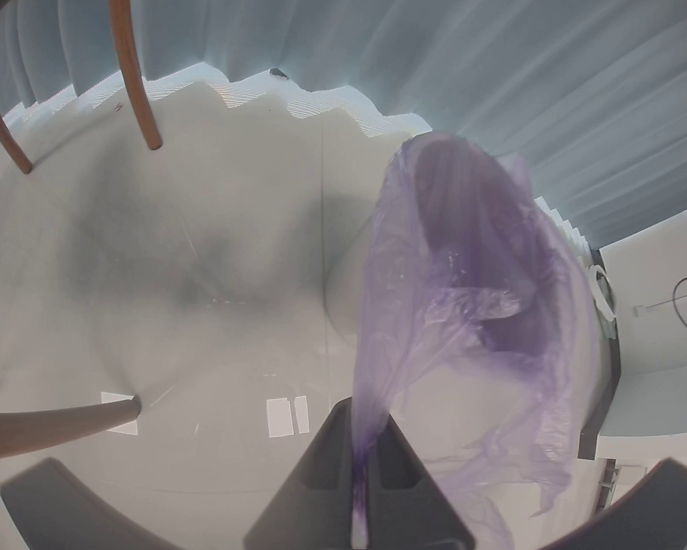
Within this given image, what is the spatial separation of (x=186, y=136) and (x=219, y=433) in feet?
1.597

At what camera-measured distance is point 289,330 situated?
0.992 ft

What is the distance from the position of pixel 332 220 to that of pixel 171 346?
0.309 m

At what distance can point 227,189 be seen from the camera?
33.2 cm

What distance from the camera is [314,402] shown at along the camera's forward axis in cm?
27.7

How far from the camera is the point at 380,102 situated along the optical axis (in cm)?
48.1

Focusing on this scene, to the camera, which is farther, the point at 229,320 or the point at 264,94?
the point at 264,94

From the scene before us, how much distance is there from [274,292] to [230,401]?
15.6cm

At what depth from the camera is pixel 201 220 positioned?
0.992 ft

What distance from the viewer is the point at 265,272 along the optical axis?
317 mm

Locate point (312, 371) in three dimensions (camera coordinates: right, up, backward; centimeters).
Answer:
(-4.4, -13.3, -29.2)

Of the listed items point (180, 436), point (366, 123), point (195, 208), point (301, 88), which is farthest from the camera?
point (366, 123)

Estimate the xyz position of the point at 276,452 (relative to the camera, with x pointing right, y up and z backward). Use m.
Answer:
(-0.090, -0.227, -0.235)

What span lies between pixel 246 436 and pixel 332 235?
0.324 metres

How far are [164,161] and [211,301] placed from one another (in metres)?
0.269

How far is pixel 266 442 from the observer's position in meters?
0.236

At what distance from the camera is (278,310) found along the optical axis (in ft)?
1.006

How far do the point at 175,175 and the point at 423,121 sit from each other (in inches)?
25.87

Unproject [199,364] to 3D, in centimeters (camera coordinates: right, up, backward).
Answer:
(-18.2, -11.0, -24.2)

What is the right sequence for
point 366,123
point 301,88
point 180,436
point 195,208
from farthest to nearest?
point 366,123
point 301,88
point 195,208
point 180,436

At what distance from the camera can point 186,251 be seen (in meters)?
0.281

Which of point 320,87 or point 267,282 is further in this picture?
point 320,87

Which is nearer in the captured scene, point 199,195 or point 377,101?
point 199,195
